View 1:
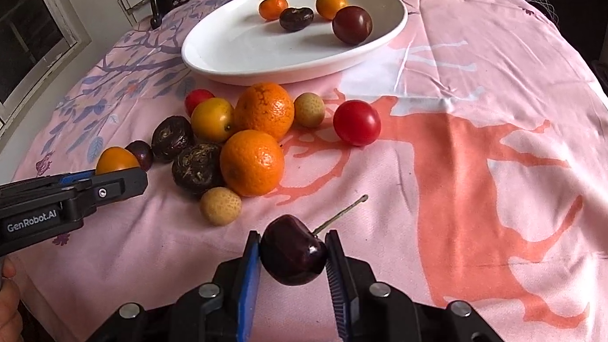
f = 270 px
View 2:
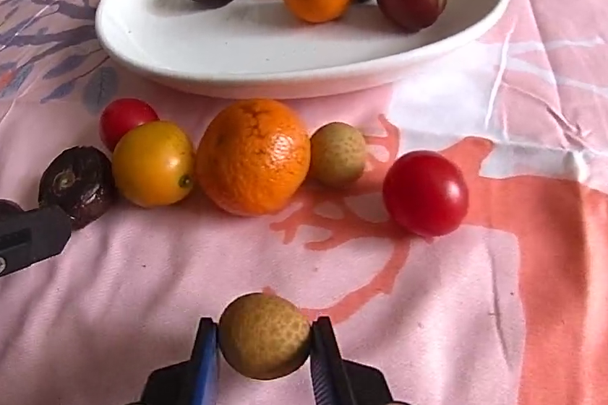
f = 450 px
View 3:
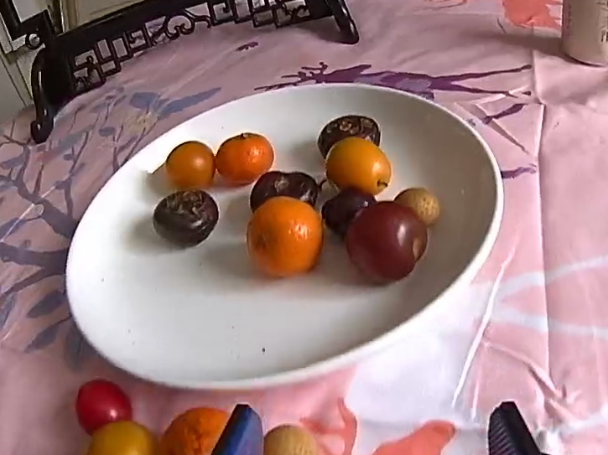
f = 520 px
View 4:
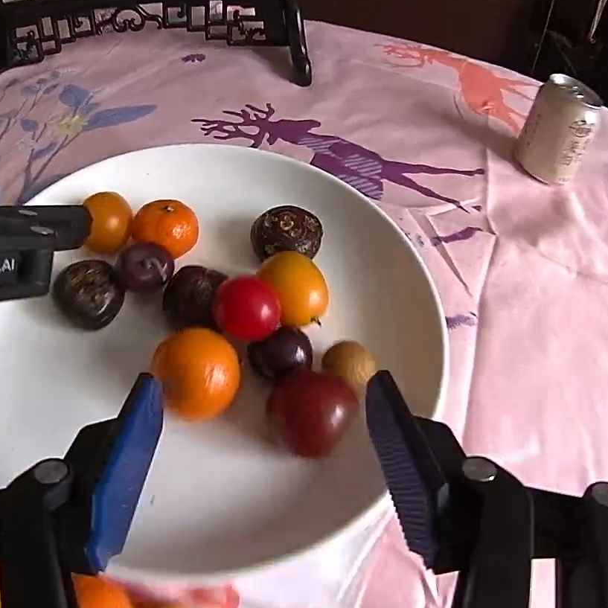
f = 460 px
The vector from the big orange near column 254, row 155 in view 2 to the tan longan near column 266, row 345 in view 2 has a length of 0.070m.
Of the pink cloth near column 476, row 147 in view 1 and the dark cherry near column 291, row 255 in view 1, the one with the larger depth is the pink cloth.
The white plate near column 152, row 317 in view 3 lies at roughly 0.266m from the camera.
